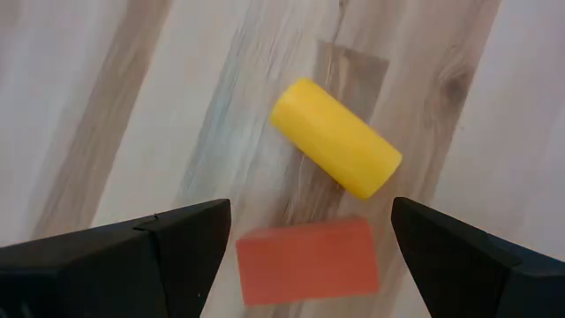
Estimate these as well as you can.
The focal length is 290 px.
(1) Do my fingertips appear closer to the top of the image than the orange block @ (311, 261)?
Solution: Yes.
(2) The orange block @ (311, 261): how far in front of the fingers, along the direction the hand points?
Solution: 0.013 m.
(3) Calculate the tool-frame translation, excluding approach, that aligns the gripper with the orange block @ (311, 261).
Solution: Right 0.002 m; down 0.033 m.
